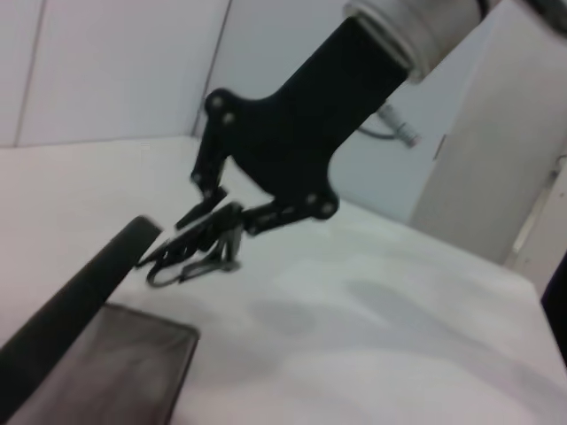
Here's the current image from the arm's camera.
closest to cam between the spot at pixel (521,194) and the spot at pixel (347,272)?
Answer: the spot at pixel (347,272)
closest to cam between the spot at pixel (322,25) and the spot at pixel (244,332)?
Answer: the spot at pixel (244,332)
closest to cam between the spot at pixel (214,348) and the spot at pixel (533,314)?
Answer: the spot at pixel (214,348)
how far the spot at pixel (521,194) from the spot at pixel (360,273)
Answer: 118.2 centimetres
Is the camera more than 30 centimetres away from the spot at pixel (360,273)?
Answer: yep
